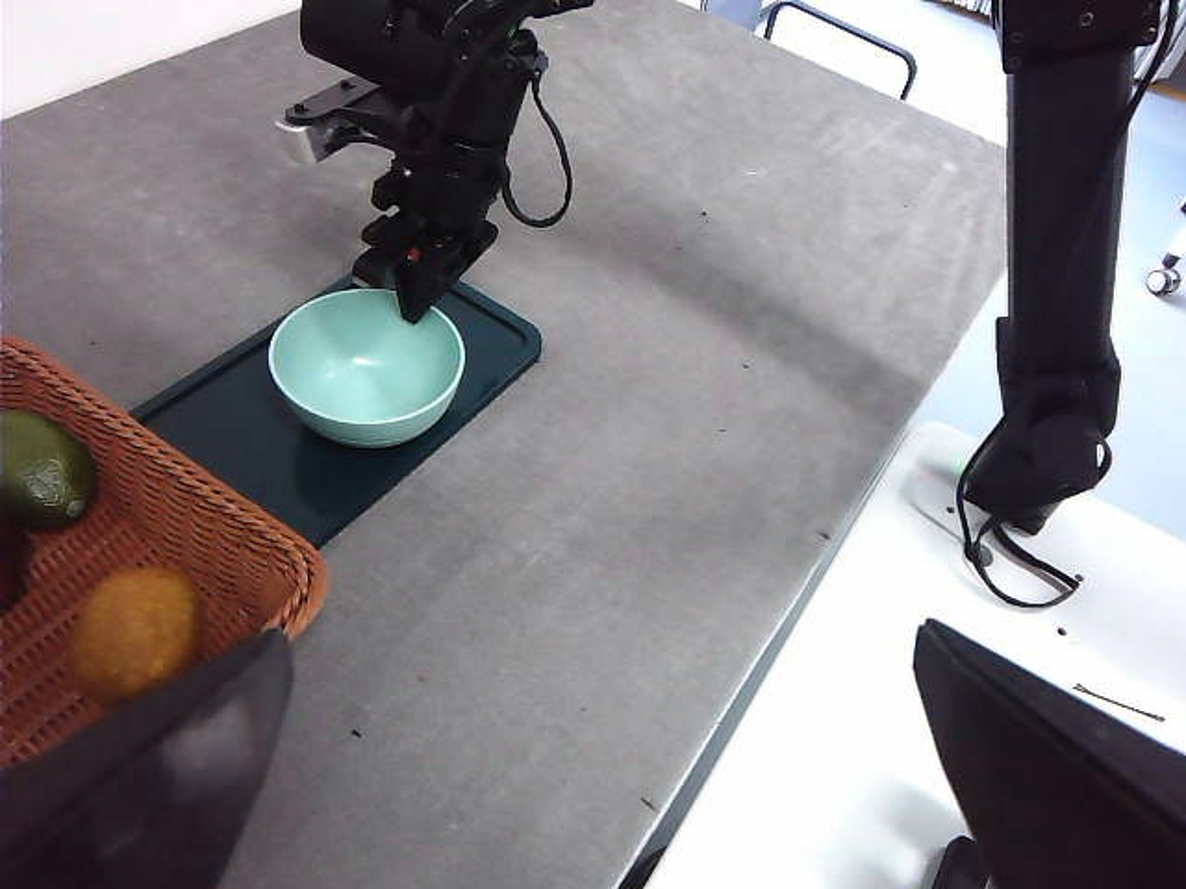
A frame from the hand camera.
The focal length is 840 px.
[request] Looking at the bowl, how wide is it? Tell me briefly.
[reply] Just about 12.6 cm.
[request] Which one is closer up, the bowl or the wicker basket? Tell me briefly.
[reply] The wicker basket is nearer.
